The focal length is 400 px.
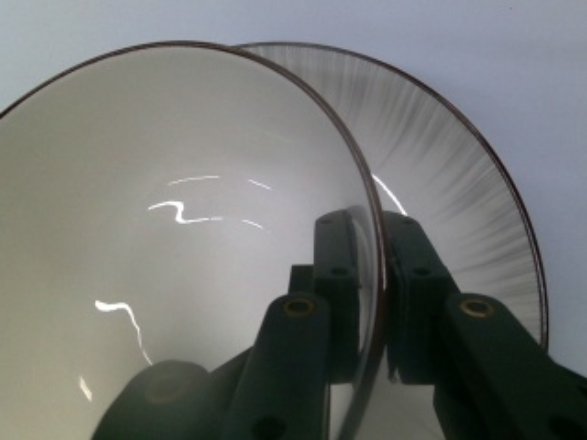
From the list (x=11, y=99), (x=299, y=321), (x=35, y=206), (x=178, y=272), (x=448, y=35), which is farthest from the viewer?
(x=11, y=99)

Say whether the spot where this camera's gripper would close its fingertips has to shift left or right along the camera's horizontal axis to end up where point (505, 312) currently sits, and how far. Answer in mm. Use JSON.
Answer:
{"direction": "right", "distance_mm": 17}

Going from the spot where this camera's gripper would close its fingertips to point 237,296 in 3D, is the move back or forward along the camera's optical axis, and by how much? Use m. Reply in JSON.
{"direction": "forward", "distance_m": 0.029}

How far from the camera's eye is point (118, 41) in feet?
0.715

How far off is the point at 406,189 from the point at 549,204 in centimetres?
5.5

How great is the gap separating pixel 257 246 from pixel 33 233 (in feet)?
0.226

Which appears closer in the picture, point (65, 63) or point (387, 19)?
point (387, 19)

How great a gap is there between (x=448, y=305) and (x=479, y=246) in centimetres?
6.5

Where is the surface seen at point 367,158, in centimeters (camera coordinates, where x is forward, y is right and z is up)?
(15.3, 2.9, 2.4)

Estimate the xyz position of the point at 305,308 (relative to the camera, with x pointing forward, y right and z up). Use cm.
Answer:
(6.9, 0.2, -1.5)

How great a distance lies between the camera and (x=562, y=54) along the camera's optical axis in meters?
0.161

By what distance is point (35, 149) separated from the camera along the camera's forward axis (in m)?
0.116

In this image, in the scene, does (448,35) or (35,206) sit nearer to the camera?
(35,206)

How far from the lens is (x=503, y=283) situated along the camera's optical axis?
11.5 centimetres

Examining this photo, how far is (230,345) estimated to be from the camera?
0.426 ft

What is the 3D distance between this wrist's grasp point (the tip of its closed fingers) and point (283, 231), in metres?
0.034

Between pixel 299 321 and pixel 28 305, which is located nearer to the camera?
pixel 299 321

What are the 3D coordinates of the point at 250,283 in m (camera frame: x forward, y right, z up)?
(0.140, -0.015, -0.022)

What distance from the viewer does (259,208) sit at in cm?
14.1

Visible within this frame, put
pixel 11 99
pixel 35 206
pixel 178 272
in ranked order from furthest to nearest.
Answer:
pixel 11 99 > pixel 178 272 > pixel 35 206

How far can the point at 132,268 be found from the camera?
154 mm

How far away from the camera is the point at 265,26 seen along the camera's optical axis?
0.201m

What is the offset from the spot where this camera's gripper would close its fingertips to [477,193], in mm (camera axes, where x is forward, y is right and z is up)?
(12, 41, 15)

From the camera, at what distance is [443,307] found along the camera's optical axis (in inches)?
2.72

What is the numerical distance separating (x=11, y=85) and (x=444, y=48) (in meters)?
0.221

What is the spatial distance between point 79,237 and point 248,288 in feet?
0.199
